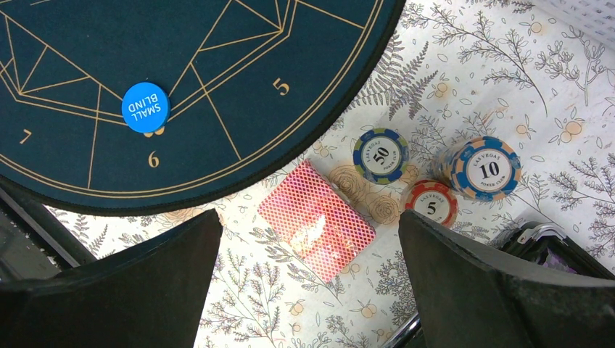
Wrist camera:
- Putting the blue disc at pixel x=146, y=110 into the spot the red-backed card deck currently occupies means moving it which way in the image, left or right?
- Right.
- If the blue disc were nudged slightly to the right from the camera's view, would the blue disc and the red-backed card deck end up further apart or closer together?
- Closer together.
- If the items were listed from top to bottom as they appear in the image, would the blue disc come before the red-backed card deck?
- Yes.
